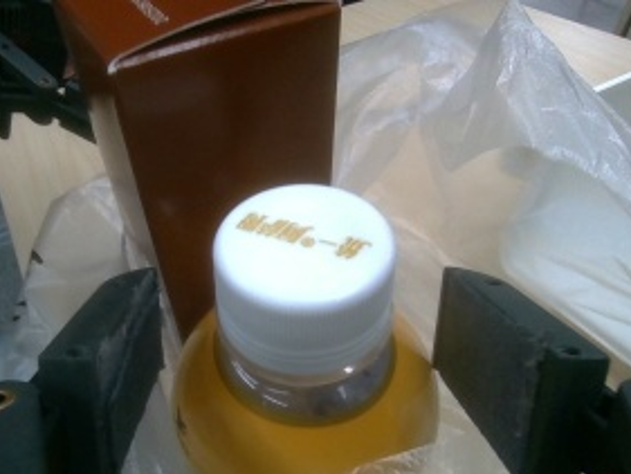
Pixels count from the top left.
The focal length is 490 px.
Teleop here, how wide is the bottle so I can set the jaws? (in millimetres) Return JSON. Answer: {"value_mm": 41}
Let me know the depth of the bottle. (in millimetres) Return JSON. Answer: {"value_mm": 83}
Work out how far the brown box is from the camera's viewpoint. (in millimetres) Return JSON. Answer: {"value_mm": 89}
